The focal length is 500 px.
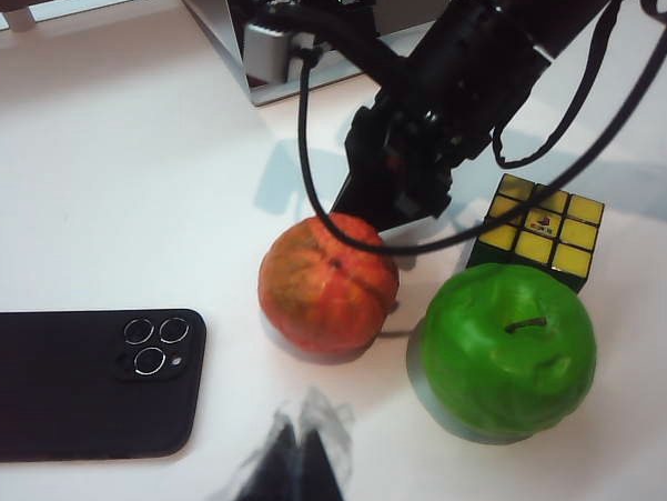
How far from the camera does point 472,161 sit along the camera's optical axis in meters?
0.378

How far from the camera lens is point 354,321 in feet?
0.819

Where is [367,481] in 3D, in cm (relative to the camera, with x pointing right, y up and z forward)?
(1.7, -11.2, 24.7)

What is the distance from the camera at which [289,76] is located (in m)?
0.245

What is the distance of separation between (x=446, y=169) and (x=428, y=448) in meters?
0.140

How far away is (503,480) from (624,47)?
0.419 meters

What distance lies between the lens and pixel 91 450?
251mm

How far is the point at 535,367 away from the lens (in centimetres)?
20.6

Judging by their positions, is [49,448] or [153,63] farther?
[153,63]

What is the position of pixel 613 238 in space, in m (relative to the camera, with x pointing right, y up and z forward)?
(0.186, 0.008, 0.332)

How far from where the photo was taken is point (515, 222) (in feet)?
0.876

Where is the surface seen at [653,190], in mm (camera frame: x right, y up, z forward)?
(229, 43, 357)

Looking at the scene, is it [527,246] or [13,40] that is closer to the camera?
[527,246]

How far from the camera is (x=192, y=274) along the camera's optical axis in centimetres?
32.0

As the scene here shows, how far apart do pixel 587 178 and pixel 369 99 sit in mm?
182

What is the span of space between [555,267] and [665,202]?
16.4cm

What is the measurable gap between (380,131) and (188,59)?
0.925ft

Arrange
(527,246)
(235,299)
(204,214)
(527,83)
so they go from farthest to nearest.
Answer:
(204,214) → (235,299) → (527,246) → (527,83)

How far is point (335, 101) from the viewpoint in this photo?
42.2cm

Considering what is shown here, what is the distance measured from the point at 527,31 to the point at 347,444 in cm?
21.2

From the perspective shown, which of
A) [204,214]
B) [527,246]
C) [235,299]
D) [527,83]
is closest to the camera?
[527,83]

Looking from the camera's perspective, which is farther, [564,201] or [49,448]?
[564,201]

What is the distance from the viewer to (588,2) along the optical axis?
0.210 m
